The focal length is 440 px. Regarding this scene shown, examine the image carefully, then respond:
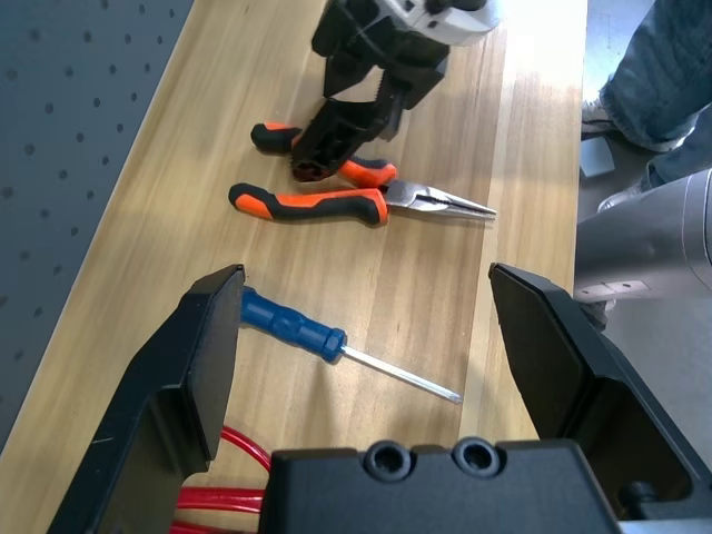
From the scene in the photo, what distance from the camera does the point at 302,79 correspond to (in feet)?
1.027

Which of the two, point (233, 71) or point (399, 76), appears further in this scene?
point (233, 71)

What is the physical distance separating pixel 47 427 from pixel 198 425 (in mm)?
222

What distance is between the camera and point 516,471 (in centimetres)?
6.0

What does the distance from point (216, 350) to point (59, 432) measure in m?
0.211

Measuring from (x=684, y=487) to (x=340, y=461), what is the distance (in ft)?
0.172

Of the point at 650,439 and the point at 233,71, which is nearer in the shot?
the point at 650,439

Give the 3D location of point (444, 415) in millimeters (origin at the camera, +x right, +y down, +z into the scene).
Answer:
(48, 78, 235)

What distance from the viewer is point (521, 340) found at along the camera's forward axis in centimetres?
11.2

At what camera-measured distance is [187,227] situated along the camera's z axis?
280 millimetres

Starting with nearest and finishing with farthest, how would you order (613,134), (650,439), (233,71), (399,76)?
(650,439) < (399,76) < (233,71) < (613,134)

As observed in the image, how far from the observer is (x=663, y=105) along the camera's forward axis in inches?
36.03

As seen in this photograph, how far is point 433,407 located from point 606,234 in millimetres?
213

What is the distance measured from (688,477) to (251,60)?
0.338m

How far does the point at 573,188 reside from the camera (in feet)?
0.923

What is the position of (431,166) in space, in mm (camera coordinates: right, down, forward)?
(50, -68, 287)

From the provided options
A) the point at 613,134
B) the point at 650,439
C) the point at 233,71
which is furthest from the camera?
the point at 613,134

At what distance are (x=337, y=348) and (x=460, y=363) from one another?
69 millimetres

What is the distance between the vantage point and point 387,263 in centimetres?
26.7

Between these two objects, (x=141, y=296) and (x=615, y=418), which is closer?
(x=615, y=418)

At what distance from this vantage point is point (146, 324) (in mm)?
261

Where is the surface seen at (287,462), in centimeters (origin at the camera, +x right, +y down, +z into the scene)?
(-0.9, 2.7, 6.2)

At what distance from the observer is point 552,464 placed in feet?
0.200
